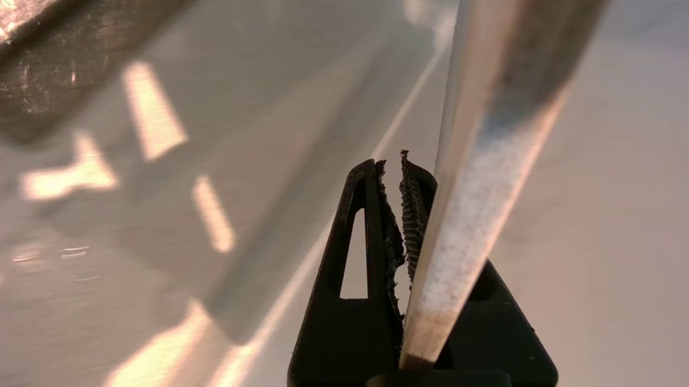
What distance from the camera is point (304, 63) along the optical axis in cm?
30.1

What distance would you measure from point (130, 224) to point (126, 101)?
0.215ft

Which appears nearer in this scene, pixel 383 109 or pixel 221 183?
pixel 221 183

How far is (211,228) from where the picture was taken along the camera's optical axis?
0.872 feet

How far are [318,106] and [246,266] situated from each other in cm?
13.2

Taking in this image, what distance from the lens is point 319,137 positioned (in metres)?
0.325

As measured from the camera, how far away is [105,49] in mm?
202

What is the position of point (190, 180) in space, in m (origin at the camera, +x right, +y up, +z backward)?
(-0.092, 0.008, -0.248)

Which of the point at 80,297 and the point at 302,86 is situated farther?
the point at 302,86

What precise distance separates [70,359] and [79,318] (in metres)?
0.022

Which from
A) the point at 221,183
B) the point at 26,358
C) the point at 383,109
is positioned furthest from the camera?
the point at 383,109

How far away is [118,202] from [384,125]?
23.7 cm

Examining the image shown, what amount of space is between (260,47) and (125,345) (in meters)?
0.198

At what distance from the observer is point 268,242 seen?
1.003 ft

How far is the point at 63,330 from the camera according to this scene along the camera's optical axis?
209mm

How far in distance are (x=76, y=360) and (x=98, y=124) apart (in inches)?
4.87

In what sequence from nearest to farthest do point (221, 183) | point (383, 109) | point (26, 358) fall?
point (26, 358)
point (221, 183)
point (383, 109)

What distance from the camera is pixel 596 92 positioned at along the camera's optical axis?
38.5 centimetres

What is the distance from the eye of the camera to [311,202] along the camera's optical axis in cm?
33.2

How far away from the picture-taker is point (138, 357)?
24.3 cm

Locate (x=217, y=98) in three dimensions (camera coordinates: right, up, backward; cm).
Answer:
(-7.8, 5.8, -25.2)

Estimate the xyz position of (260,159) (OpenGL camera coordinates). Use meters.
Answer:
(-0.058, 0.024, -0.286)

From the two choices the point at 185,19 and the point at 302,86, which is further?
the point at 302,86
